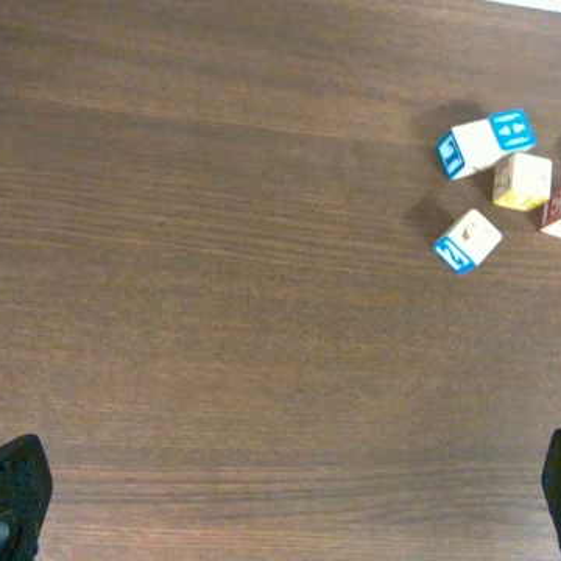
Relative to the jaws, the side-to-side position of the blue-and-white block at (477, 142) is 13.0 cm right.
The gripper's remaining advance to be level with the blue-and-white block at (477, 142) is 30.8 cm.
